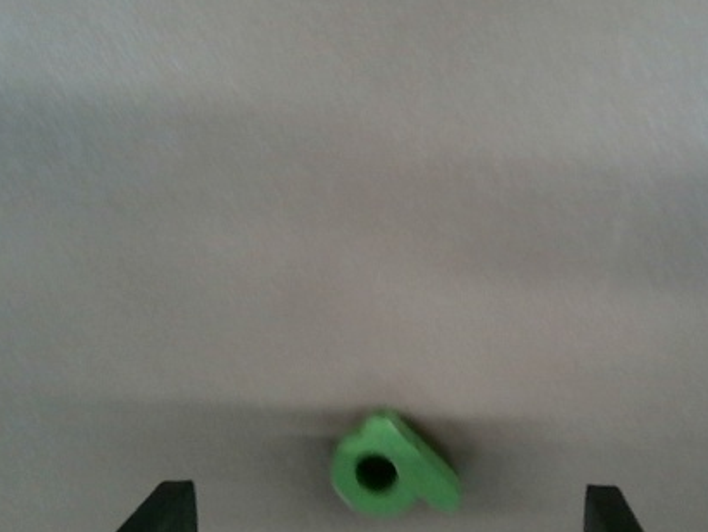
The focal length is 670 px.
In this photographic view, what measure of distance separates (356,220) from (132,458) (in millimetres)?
88

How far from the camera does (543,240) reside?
164 mm

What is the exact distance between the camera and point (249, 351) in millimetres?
176

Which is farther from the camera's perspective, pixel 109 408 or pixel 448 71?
pixel 109 408

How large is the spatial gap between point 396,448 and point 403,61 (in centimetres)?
9.6

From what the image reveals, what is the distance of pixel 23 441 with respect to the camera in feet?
0.61

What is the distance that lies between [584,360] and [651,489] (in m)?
0.04

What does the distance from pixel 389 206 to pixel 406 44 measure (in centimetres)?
3.9

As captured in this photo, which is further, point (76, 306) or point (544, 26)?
point (76, 306)

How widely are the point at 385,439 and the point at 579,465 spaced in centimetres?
5.4

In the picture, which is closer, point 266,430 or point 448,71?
point 448,71

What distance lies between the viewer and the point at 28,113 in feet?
0.55

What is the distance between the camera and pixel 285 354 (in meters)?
0.17

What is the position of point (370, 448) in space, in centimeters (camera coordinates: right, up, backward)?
(0.4, -4.7, -17.1)

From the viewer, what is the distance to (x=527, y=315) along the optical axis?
168 mm

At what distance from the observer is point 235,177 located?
0.17m

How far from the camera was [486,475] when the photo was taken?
178 mm

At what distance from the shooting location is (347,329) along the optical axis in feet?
0.57

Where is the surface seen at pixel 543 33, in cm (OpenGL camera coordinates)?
(4.5, 5.5, -15.5)

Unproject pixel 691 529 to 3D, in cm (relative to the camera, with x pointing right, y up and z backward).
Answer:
(9.4, -7.4, -17.6)
